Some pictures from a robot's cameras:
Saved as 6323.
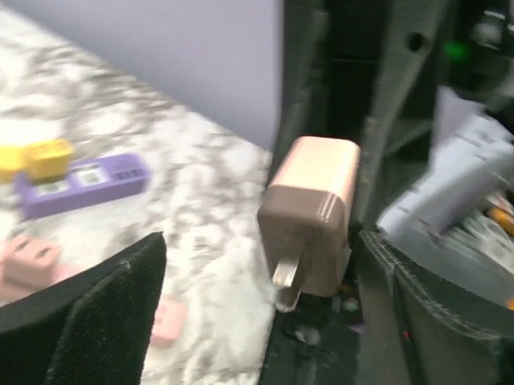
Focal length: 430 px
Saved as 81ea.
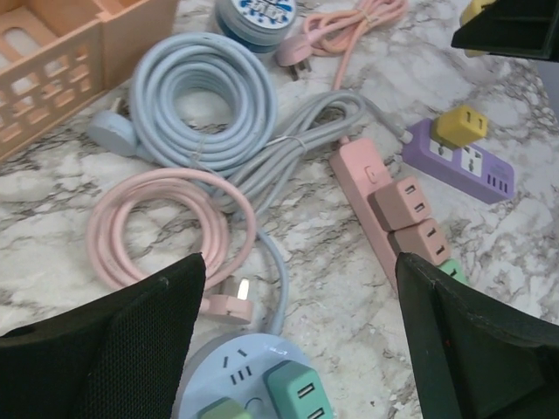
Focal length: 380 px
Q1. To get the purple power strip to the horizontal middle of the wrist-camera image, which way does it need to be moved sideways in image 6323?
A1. right

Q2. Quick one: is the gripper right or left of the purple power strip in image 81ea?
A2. left

